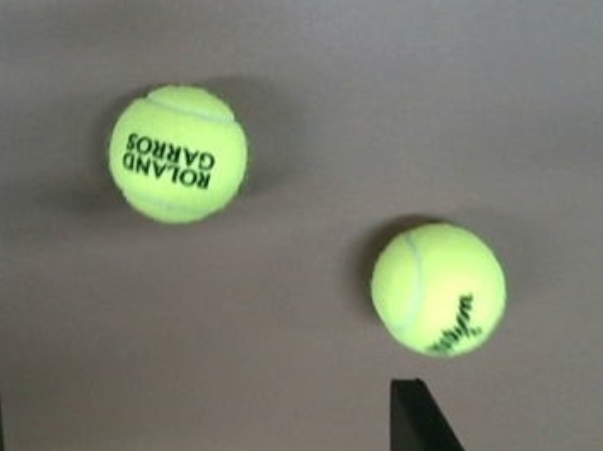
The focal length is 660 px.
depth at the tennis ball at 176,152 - 30.5 cm.
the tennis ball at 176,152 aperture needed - 6.5 cm.
